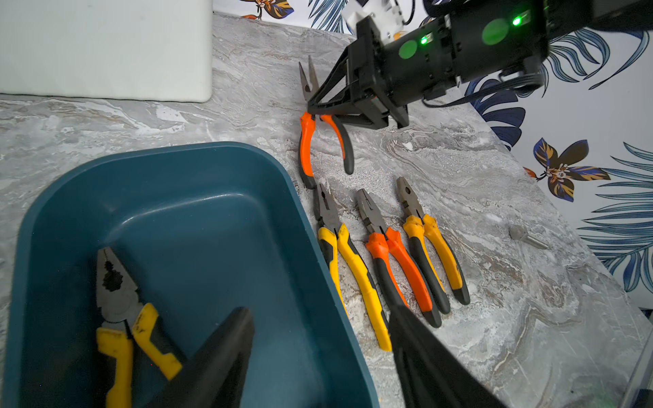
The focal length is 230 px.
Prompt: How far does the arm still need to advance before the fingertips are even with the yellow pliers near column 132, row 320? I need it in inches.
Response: Approximately 1.6 in

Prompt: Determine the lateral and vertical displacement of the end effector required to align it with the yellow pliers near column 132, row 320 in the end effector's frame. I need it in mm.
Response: 132 mm left, then 60 mm down

